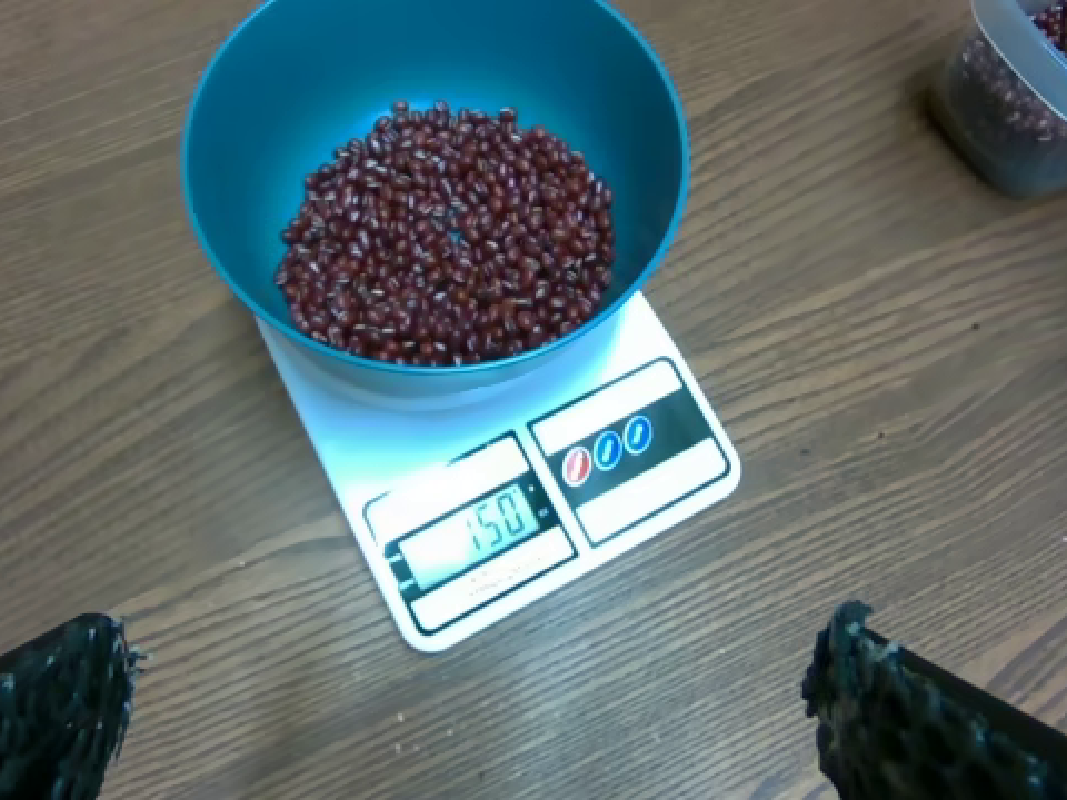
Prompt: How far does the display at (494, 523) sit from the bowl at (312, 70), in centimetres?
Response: 19.2 centimetres

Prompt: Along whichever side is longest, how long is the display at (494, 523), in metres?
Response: 0.052 metres

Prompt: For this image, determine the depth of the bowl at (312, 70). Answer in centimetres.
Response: 28.3 centimetres

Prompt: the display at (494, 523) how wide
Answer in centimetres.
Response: 2.2 centimetres

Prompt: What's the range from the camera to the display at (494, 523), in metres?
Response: 0.285 metres

